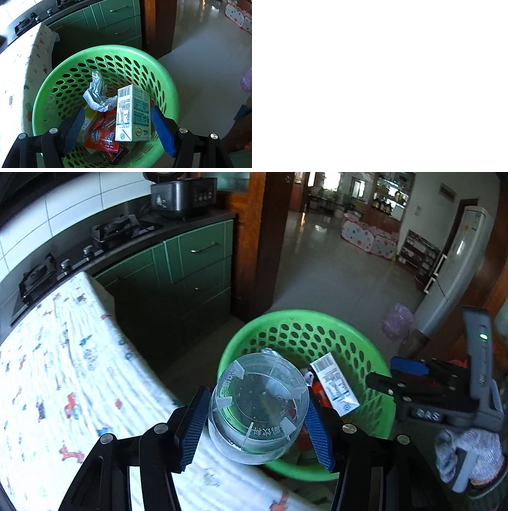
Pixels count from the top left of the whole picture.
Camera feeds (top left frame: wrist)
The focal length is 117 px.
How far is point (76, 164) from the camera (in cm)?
15.7
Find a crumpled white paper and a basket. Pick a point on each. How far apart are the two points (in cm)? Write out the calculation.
Crumpled white paper: at (98, 96), depth ~ 25.5 cm
Basket: at (167, 78), depth ~ 18.5 cm
Difference across the image ~ 13.1 cm
Depth difference = 25.5 - 18.5 = 7.0 cm
Distance = sqrt(difference across the image**2 + depth difference**2) = sqrt(13.1**2 + 7.0**2) = 14.9 cm
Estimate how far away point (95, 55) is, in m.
0.272
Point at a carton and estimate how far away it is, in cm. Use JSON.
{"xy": [133, 114], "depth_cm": 21.0}
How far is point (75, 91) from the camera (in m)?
0.305
